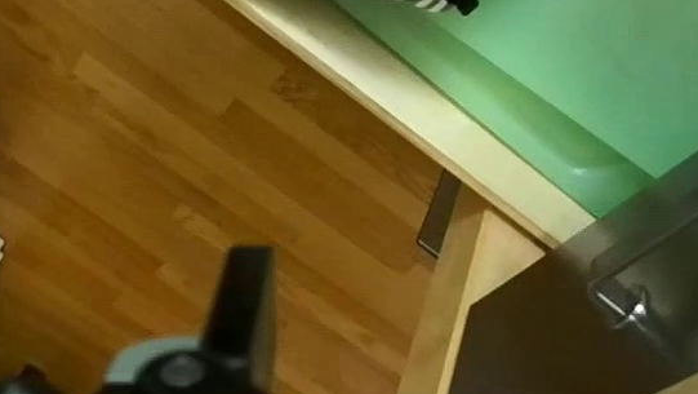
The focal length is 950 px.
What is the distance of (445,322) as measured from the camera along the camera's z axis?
0.657 metres

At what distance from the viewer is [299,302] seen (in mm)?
1790

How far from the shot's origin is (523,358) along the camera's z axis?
0.538 meters

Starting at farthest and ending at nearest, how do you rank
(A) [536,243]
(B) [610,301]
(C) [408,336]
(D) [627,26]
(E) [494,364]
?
1. (C) [408,336]
2. (A) [536,243]
3. (D) [627,26]
4. (E) [494,364]
5. (B) [610,301]

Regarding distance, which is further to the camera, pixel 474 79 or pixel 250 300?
pixel 474 79

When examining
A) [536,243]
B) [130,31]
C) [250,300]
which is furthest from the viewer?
[130,31]

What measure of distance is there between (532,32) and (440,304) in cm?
20.6

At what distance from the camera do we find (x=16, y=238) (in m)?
1.907

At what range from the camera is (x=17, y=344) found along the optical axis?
7.150 ft

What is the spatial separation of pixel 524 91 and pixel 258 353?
0.606m

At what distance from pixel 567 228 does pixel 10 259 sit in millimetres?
1498

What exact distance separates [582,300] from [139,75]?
43.97 inches

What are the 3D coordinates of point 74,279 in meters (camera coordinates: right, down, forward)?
(-0.566, 0.170, 1.950)

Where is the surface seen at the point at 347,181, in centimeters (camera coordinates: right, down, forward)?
(-0.2, -2.6, 154.1)

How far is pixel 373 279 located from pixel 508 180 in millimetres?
971

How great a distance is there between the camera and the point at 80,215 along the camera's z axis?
1798 millimetres

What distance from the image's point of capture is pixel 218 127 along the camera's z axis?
1537 mm

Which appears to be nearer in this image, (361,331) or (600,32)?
(600,32)

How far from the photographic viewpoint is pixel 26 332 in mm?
2134

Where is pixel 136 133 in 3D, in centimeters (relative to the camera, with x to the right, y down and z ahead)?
(-36.0, -10.7, 160.0)

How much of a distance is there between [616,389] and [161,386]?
0.365 m

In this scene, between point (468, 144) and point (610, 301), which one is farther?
point (468, 144)

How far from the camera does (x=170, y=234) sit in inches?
69.21
